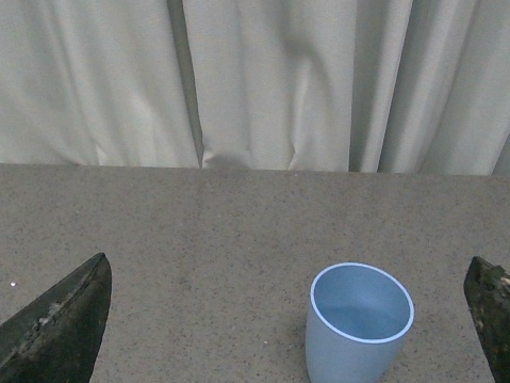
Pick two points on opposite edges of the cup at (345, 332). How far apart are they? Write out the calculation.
Real span ≈ 7.2 cm
Edge pixels: (307, 328), (403, 339)
Apparent span = √((403 - 307)² + (339 - 328)²) = 97 px
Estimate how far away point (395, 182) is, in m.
0.673
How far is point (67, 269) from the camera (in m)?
0.464
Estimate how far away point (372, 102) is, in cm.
62.3
